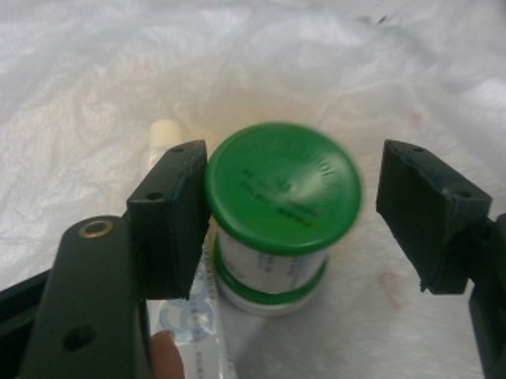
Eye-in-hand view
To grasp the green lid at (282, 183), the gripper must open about 3.7 centimetres.
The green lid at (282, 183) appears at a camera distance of 8.4 centimetres.
